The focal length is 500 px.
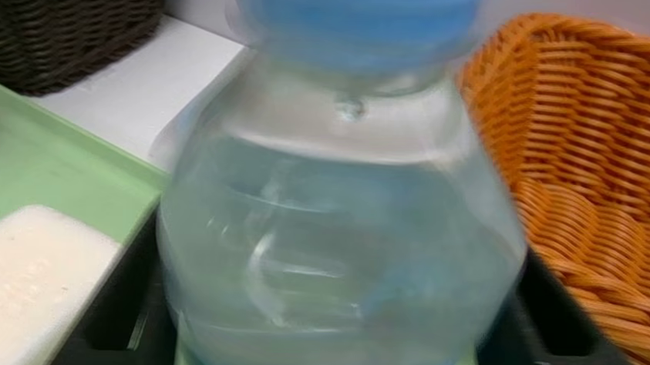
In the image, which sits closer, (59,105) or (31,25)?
(31,25)

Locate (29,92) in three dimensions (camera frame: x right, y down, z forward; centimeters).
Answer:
(-19.1, -5.9, 31.1)

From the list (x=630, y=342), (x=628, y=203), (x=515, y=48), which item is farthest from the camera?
(x=628, y=203)

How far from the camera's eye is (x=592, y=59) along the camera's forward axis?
275 mm

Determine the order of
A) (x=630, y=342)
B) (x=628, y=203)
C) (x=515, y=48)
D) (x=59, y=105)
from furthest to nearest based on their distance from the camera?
(x=59, y=105)
(x=628, y=203)
(x=515, y=48)
(x=630, y=342)

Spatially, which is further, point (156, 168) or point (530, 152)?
point (530, 152)

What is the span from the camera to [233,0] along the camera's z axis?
38.3 cm

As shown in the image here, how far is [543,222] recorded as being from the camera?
27.9 cm

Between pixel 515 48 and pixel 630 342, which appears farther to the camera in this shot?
pixel 515 48

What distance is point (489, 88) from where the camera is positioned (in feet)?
0.769

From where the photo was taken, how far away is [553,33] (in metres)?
0.273

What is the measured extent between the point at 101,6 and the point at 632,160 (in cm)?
31.8

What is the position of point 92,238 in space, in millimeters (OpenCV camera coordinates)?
(-94, 22, 194)

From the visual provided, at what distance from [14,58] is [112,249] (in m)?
0.166

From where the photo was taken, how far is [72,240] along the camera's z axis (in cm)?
19.0

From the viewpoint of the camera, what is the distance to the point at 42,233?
19.0 centimetres

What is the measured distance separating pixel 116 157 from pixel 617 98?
0.265 m

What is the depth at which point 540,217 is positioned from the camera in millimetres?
281

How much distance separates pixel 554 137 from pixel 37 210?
267 mm

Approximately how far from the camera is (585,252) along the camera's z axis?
10.50 inches

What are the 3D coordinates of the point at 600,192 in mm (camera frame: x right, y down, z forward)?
(152, 6, 295)

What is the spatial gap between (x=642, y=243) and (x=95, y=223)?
0.281 metres

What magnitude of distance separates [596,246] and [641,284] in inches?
1.06
